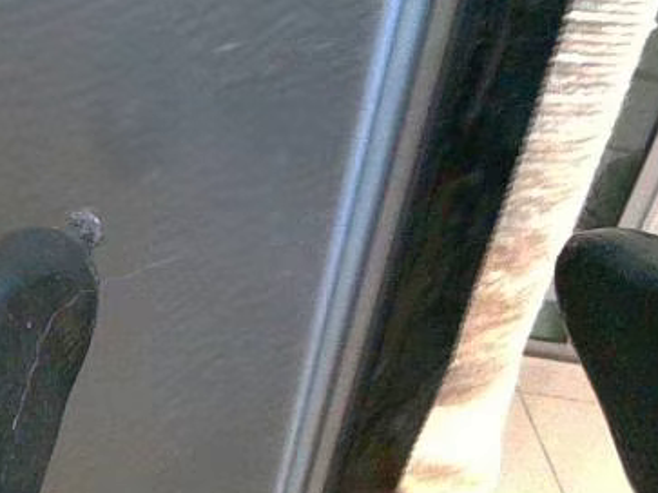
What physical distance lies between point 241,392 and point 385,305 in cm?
3.7

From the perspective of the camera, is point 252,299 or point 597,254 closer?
point 597,254

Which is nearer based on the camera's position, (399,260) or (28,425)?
(28,425)

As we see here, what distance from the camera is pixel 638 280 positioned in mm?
86

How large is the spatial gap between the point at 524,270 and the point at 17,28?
97 millimetres

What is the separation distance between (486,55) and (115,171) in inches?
2.57

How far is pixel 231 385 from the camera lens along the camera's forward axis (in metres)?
0.159

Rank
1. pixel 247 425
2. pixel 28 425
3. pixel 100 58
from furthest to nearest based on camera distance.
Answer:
pixel 247 425
pixel 100 58
pixel 28 425

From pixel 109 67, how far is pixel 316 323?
6.6 centimetres

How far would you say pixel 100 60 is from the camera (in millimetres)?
116

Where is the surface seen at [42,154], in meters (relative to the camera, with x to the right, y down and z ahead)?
(-0.049, -0.015, 0.123)

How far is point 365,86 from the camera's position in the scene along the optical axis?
0.410ft

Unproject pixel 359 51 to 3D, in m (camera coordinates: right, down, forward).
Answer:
(0.005, -0.032, 0.122)

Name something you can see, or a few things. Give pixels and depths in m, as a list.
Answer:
- thin silver vertical strip (385,200): 0.138 m

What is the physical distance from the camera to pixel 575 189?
5.27 inches

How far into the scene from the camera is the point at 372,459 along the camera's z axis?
0.165m

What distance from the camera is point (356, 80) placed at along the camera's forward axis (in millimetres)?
124

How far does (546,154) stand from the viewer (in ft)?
0.414
